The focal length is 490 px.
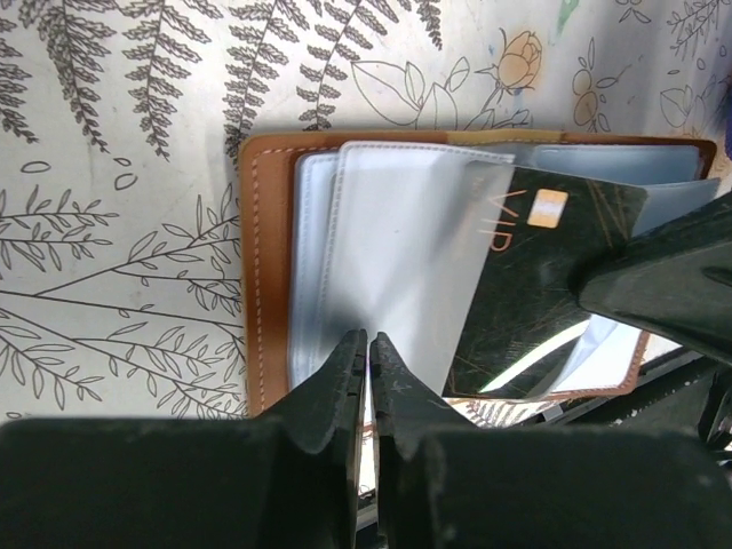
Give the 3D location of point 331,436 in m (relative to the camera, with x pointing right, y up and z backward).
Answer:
(-0.005, -0.024, -0.072)

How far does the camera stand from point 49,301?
0.366ft

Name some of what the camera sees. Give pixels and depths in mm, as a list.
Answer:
- pale blue-grey inner panel (399, 253): 141 mm
- dark card (561, 245): 149 mm

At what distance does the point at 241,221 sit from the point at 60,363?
0.06m

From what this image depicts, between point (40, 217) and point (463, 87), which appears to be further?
point (463, 87)

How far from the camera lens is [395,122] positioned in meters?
0.14

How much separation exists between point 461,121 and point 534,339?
77 millimetres

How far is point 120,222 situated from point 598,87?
16.5cm

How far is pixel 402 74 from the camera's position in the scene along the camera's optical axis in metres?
0.14

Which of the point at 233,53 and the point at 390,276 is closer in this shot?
the point at 233,53

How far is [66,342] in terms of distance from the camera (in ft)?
0.38

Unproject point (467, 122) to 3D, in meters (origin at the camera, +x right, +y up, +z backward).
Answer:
(0.032, 0.047, -0.153)

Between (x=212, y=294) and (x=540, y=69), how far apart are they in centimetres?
12.6

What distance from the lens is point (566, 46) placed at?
16.3 centimetres

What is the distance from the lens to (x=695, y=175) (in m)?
0.17

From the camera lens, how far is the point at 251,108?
119 mm

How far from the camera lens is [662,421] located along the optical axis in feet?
1.02

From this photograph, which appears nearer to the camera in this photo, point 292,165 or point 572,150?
point 292,165
